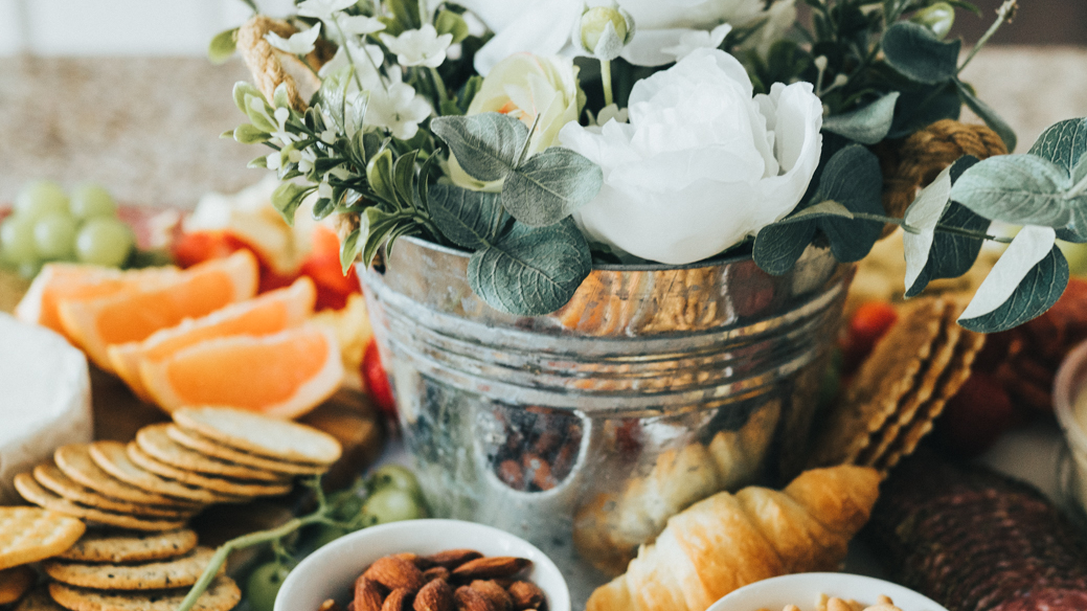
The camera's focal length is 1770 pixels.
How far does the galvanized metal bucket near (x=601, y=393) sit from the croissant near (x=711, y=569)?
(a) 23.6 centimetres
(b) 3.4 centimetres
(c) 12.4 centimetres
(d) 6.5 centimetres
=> (d) 6.5 centimetres
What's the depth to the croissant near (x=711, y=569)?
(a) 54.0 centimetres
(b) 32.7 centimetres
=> (a) 54.0 centimetres
